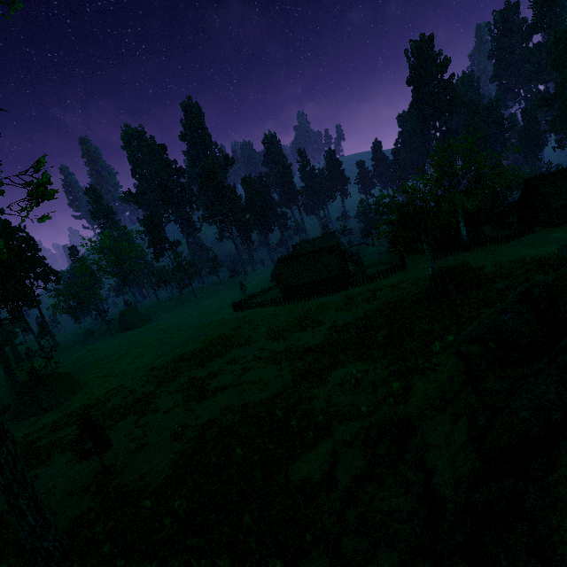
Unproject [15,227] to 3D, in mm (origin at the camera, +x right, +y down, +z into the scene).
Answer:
(-59643, -12520, 63094)

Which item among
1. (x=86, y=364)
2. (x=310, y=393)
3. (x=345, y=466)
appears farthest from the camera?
(x=86, y=364)

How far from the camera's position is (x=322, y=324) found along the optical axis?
31.6 metres

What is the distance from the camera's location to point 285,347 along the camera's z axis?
28016mm

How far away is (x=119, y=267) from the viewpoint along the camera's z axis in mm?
71125

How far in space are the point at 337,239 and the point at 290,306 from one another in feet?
130

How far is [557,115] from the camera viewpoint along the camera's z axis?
75312 millimetres

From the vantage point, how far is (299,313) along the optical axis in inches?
1483

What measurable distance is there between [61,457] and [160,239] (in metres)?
64.1

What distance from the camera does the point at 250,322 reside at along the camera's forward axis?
38.2 meters

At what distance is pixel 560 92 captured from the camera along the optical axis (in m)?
71.7

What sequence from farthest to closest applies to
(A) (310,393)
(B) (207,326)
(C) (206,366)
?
(B) (207,326) > (C) (206,366) > (A) (310,393)

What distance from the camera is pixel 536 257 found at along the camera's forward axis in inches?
1160

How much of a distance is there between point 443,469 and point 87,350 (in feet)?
224

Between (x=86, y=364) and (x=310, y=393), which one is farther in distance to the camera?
(x=86, y=364)

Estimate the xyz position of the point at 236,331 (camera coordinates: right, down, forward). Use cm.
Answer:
(-611, 634, 3722)

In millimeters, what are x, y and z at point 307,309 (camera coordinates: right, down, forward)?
(3258, 3494, 37906)

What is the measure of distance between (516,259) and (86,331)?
86.2 m

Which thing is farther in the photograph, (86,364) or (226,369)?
(86,364)

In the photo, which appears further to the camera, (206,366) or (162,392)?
(206,366)

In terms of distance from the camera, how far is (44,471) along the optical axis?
18.6 metres

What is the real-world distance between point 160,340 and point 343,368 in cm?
4128

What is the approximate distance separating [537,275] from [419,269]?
22347mm
